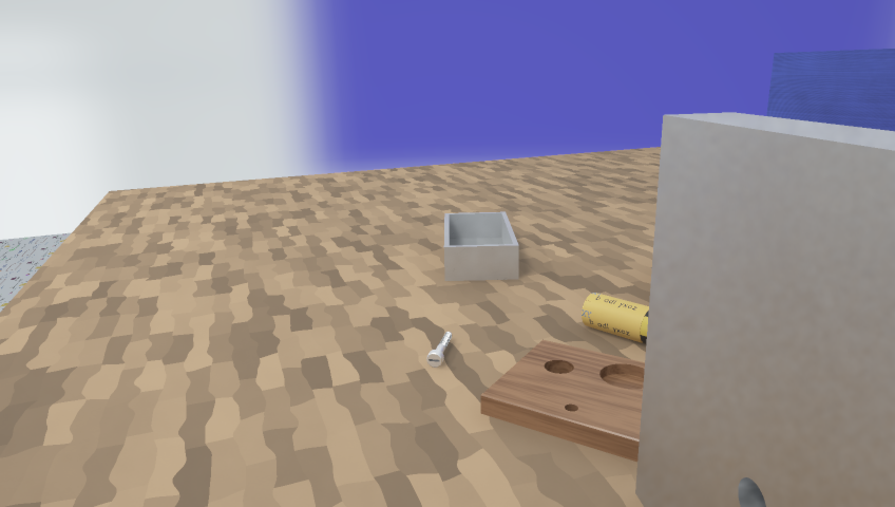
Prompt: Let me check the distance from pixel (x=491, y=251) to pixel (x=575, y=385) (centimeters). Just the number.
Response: 15.8

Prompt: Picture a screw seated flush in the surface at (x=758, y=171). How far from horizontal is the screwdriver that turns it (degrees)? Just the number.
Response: 0

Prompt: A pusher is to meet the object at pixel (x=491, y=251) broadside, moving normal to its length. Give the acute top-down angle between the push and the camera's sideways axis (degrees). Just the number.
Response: 0

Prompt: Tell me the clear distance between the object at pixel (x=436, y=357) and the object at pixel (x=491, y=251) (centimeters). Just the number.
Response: 9.3

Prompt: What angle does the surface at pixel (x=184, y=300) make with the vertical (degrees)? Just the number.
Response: 90

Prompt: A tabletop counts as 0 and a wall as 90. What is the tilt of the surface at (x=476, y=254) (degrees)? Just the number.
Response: 90

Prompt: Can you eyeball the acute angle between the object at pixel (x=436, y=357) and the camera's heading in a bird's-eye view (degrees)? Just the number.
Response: 14

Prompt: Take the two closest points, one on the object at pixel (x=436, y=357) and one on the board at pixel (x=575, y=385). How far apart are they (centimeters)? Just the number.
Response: 3.5

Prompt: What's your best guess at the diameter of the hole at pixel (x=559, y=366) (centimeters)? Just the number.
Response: 1.3

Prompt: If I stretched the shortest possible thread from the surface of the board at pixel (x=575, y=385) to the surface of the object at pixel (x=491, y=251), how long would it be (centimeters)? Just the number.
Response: 11.1

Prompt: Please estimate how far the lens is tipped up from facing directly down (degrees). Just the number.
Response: 73

